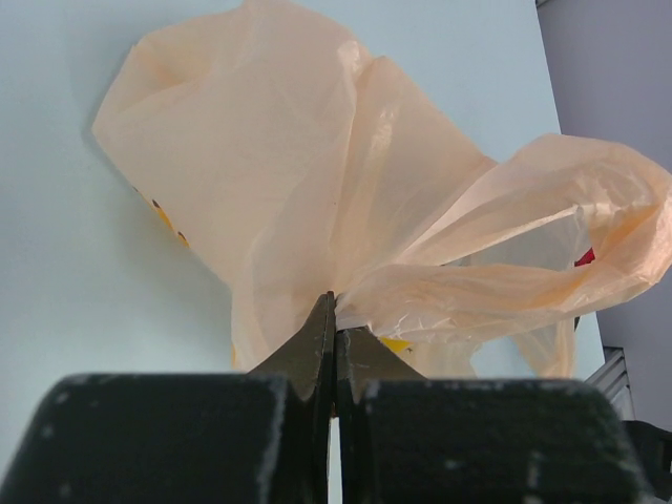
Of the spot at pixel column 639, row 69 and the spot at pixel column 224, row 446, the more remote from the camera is the spot at pixel column 639, row 69.
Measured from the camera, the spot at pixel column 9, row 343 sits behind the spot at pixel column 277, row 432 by 21 cm.
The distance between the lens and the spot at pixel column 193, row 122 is 30 cm.
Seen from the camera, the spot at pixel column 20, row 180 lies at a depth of 26 cm.
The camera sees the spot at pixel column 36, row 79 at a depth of 27 cm.
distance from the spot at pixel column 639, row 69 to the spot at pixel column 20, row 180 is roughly 93 cm
